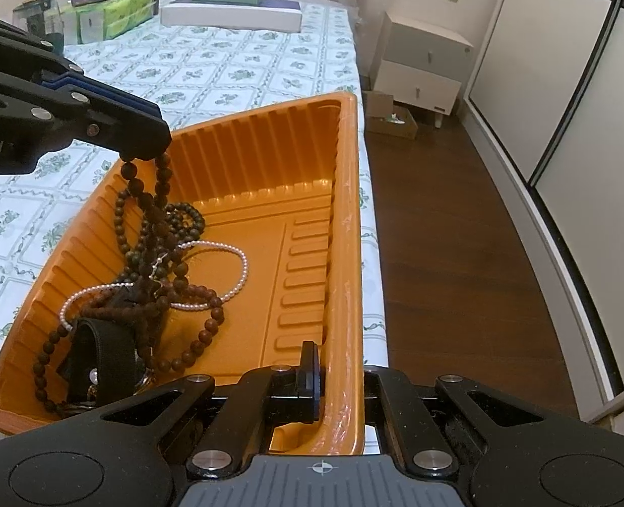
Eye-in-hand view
- How far from the black strap at x=106, y=356 is the surface at x=167, y=52? (Unit: centimeters)
- Looks like 70.0cm.
- How far from the surface at x=588, y=215 is the nightstand at x=424, y=64? (Unit: centimeters)
- Looks like 101.0cm.
- How far from the surface at x=439, y=354 is the dark jar at x=38, y=21? (Unit: centimeters)
- Looks like 121.2cm.
- How far from the surface at x=432, y=373 is the white box at x=232, y=16? (Unit: centimeters)
- Looks like 99.6cm.
- How far from the green-patterned sheet at x=222, y=59 is the surface at x=377, y=13? (Unit: centimeters)
- Looks like 137.7cm.
- How far from the surface at x=180, y=29 is the surface at x=271, y=251? (Unit: centimeters)
- Looks like 80.4cm.
- Of the green-patterned sheet at x=222, y=59 and the black strap at x=106, y=356, which has the smaller depth?
- The closer one is the black strap.
- what depth is the white box at x=232, y=16 at
(Unit: centimeters)
- Approximately 78.7cm.
